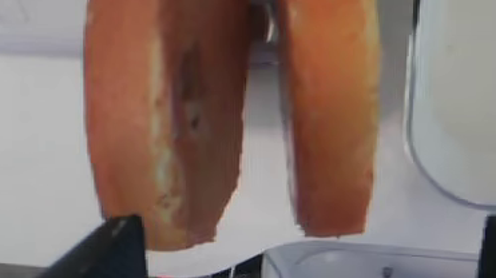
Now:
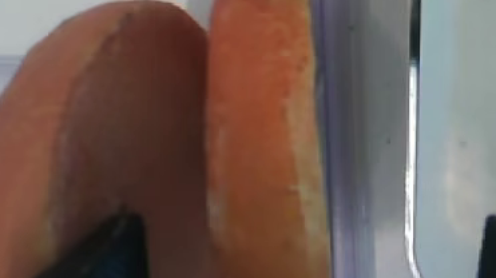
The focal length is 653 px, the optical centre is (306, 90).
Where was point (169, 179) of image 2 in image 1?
[218, 40]
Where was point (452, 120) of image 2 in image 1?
[440, 27]
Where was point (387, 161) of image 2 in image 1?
[382, 63]
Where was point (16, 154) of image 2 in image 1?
out of view
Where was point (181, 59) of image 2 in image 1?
out of view
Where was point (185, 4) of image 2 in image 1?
out of view
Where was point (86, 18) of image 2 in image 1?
out of view
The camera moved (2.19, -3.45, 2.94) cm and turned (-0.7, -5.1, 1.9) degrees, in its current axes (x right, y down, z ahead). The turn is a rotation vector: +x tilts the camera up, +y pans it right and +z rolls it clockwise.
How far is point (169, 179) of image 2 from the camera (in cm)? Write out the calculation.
Same point in image 1: (218, 40)
Lens distortion: small
Corrected for the turn = (218, 40) rotated by (0.7, 5.1, -1.9) degrees = (275, 34)
Parallax in y = 34 - 179 = -145 px
Pixels from centre = 34 - 90 = -56 px
Depth = (focal length * move down - pixels from centre * move ahead) / parallax = (653 * (-3.45) - (-56) * 2.94) / (-145) = (-2252.85 - (-164.64)) / (-145) = -2088.21 / (-145) = 14.4 cm
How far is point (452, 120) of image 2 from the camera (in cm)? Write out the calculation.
Same point in image 1: (440, 27)
Lens distortion: small
Corrected for the turn = (440, 27) rotated by (0.7, 5.1, -1.9) degrees = (500, 12)
Parallax in y = 12 - 120 = -108 px
Pixels from centre = 12 - 90 = -78 px
Depth = (focal length * move down - pixels from centre * move ahead) / parallax = (653 * (-3.45) - (-78) * 2.94) / (-108) = (-2252.85 - (-229.32)) / (-108) = -2023.53 / (-108) = 18.7 cm
